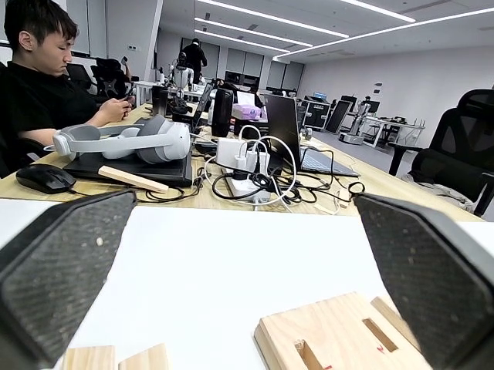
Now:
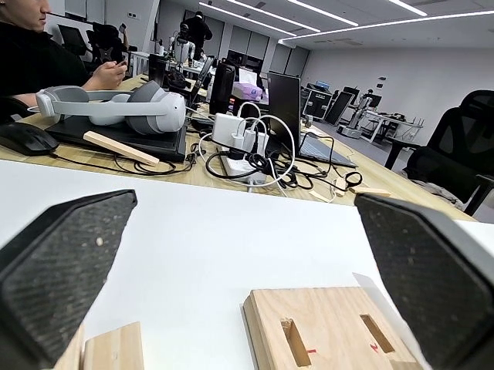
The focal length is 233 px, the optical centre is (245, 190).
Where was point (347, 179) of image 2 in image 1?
[350, 189]
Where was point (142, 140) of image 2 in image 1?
[151, 170]
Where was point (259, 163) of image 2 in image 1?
[263, 181]
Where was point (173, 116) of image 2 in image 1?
[179, 145]
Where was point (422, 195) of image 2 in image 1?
[426, 197]
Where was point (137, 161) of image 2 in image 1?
[148, 190]
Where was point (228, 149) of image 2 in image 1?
[232, 171]
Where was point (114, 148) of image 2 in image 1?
[127, 180]
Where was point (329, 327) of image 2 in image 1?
[338, 338]
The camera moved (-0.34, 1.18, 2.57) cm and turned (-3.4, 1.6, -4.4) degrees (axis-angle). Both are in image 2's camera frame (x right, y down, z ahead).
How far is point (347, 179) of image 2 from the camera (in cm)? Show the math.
Match in image 1: (350, 189)
Lens distortion: small
Without the rotation = (350, 189) rotated by (3.4, -1.6, 4.4) degrees = (343, 183)
Disparity in x = 343 - 347 = -4 px, too small to triangulate
Estimated depth: about 73.7 cm
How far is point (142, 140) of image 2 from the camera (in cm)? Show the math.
Match in image 1: (151, 170)
Lens distortion: small
Without the rotation = (151, 170) rotated by (3.4, -1.6, 4.4) degrees = (145, 148)
Disparity in y = 148 - 140 = 8 px, too small to triangulate
Estimated depth: about 52.4 cm
